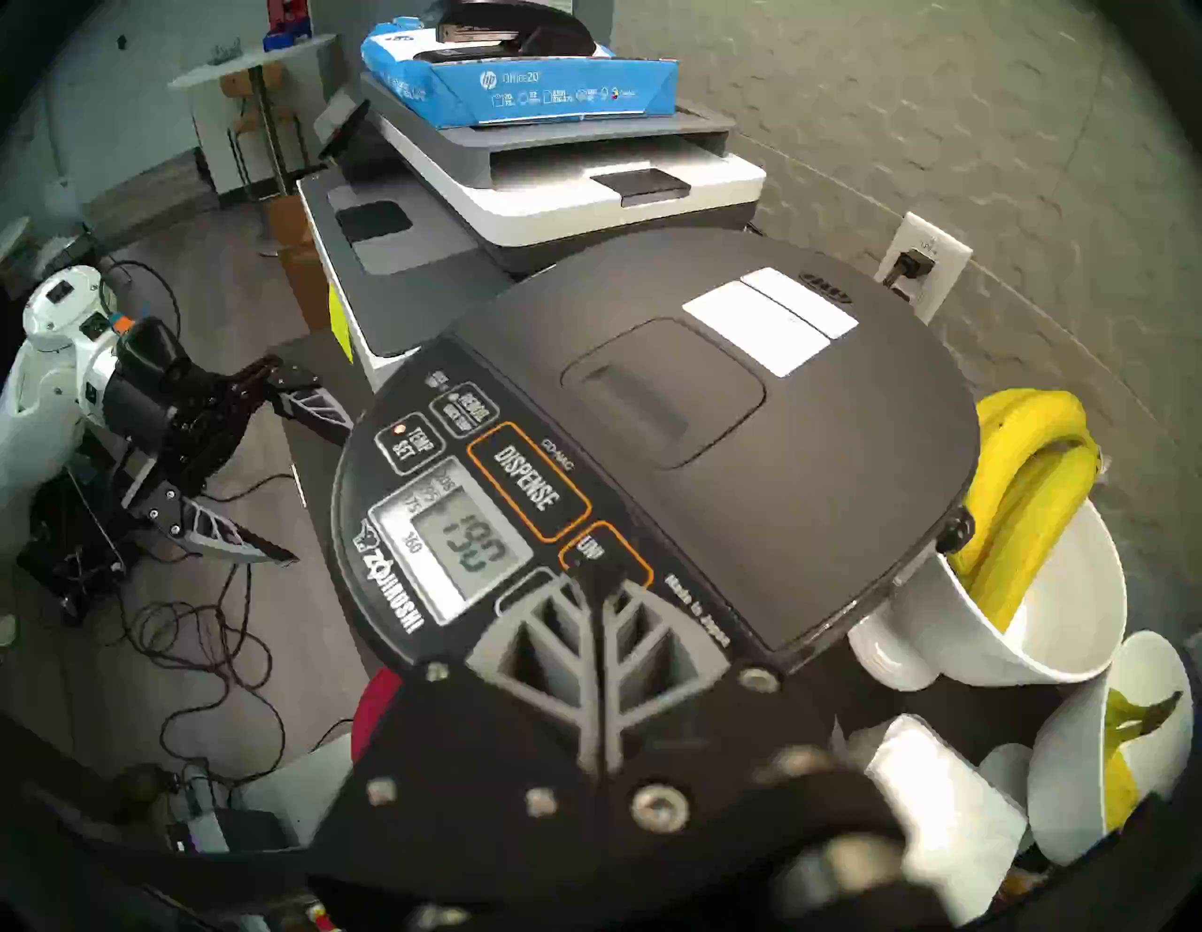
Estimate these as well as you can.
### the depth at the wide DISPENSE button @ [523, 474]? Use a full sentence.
In this image, the depth of the wide DISPENSE button @ [523, 474] is roughly 13.9 cm.

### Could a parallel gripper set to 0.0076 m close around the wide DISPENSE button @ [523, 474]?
no

